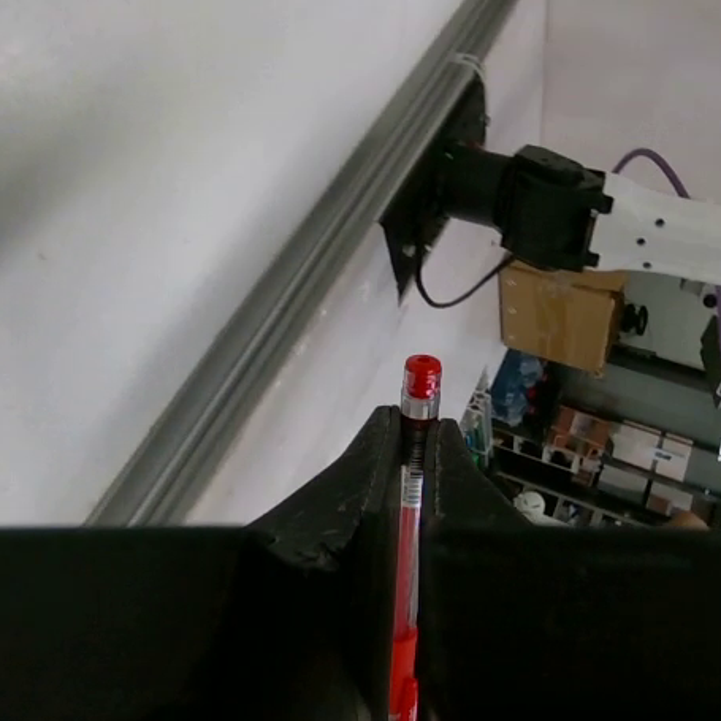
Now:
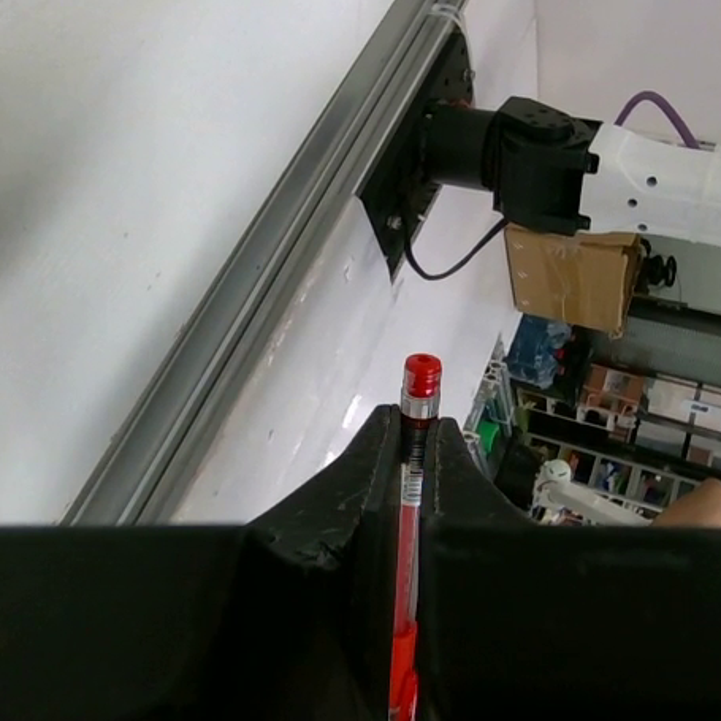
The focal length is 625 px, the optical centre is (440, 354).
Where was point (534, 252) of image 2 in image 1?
[527, 290]
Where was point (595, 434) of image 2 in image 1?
[559, 476]
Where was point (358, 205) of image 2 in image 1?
[379, 231]
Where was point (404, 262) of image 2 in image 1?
[413, 289]
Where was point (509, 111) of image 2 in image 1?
[526, 155]
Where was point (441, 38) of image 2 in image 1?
[463, 85]
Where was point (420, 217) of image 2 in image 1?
[428, 249]
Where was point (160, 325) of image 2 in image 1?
[200, 326]
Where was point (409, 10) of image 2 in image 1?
[436, 58]
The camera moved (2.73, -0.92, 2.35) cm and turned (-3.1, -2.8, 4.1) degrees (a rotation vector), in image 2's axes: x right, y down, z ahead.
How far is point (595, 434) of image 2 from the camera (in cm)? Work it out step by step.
Same point in image 1: (559, 476)
Lens distortion: small
Without the rotation = (559, 476) rotated by (3.1, 2.8, -4.1) degrees = (597, 432)
Parallax in x = 597 − 595 = 2 px, too small to triangulate
Depth ≈ 489.0 cm
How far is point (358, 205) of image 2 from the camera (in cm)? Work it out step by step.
Same point in image 1: (379, 231)
Lens distortion: small
Without the rotation = (379, 231) rotated by (3.1, 2.8, -4.1) degrees = (399, 200)
Parallax in x = 399 − 358 = 41 px
Pixels from centre = 399 − 440 = -41 px
Depth = (focal length × move right − pixels from centre × move ahead) / parallax = (625 × 2.73 − (-41) × 2.35) / 41 = (1706.25 − (-96.35)) / 41 = 1802.6 / 41 = 44.0 cm
